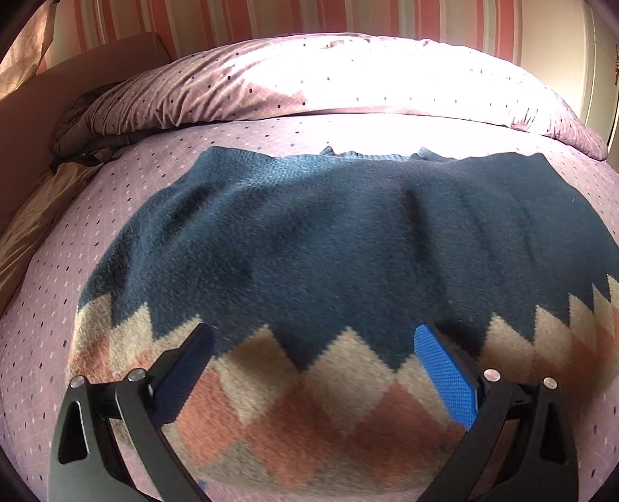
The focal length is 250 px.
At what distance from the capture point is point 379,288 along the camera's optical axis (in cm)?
13.6

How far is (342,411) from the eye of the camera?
9.2 cm

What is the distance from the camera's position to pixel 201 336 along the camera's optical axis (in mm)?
101

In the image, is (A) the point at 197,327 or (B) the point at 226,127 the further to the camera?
(B) the point at 226,127

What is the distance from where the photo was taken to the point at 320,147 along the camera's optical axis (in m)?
0.327

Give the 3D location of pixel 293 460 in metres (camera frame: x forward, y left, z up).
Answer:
(0.078, 0.007, -0.091)

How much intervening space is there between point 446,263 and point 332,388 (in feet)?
0.341

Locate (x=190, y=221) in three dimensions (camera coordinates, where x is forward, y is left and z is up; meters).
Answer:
(0.179, 0.094, 0.023)

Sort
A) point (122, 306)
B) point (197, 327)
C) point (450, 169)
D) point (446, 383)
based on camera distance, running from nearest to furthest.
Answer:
point (446, 383) → point (197, 327) → point (122, 306) → point (450, 169)

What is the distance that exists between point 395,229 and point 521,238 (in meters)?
0.110

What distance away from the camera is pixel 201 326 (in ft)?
0.346

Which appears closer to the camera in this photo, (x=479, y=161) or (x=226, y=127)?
(x=479, y=161)

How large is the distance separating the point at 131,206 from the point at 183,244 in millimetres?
241

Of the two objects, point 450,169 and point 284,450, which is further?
point 450,169

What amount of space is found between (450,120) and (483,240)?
1.264 ft

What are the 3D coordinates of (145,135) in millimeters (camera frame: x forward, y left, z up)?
(530, 472, 331)

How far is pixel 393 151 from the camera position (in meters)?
0.304

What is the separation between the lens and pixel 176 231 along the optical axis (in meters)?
0.174

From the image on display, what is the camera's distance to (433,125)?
368 mm

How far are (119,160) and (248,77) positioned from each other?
0.401m

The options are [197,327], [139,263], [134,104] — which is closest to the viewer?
[197,327]

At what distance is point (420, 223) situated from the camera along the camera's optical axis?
0.525ft

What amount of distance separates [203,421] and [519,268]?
0.709 feet
